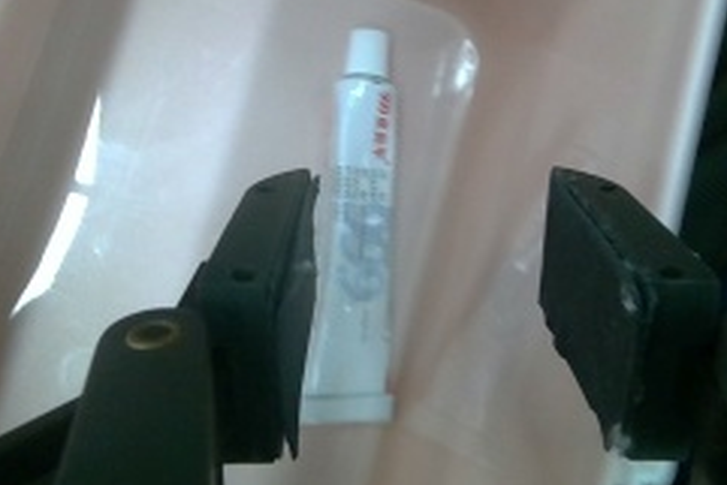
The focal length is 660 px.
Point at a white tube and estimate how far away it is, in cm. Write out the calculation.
Position in the image: (348, 366)
Edge pixels: (346, 420), (354, 32)
Size in the image = sqrt((354 - 346)^2 + (420 - 32)^2) = 388 px
Actual size: about 13.1 cm
Distance = focal length * actual size / size in the image = 660 * 13.1 / 388 = 22.3 cm
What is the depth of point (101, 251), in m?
0.209
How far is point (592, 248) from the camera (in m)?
0.083
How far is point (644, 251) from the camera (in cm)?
7.7
